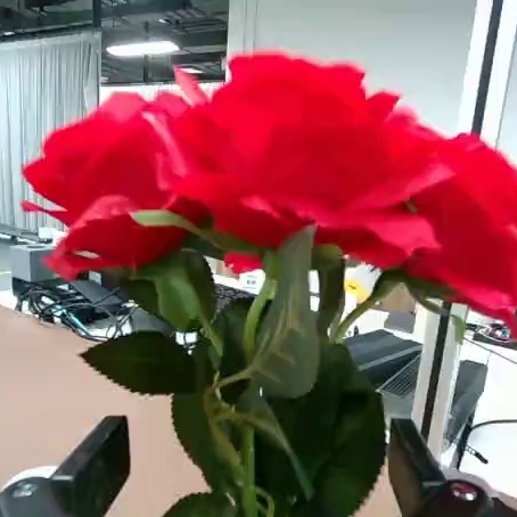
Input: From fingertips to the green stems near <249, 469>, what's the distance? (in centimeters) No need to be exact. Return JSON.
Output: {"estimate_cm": 2}
